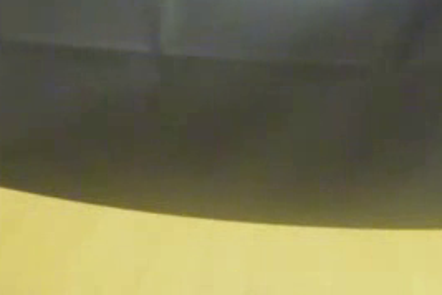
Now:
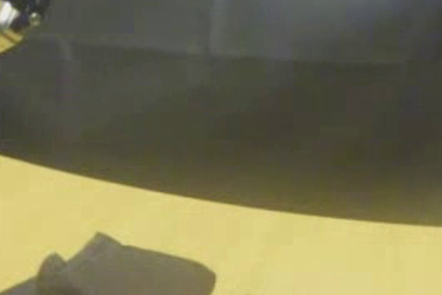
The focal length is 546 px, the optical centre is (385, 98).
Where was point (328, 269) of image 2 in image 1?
[324, 282]
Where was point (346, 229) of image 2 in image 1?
[326, 237]
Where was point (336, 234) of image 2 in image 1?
[318, 243]
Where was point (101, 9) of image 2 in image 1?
[35, 1]
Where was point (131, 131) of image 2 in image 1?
[68, 137]
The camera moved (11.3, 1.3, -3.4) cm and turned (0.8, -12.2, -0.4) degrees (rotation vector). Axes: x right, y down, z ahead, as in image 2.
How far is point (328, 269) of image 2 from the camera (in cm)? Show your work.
In image 1: (324, 282)
Lens distortion: too large to triangulate
Depth by eye: about 57.7 cm
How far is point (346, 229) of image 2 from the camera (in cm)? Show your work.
In image 1: (326, 237)
Lens distortion: too large to triangulate
Depth by eye: about 67.8 cm
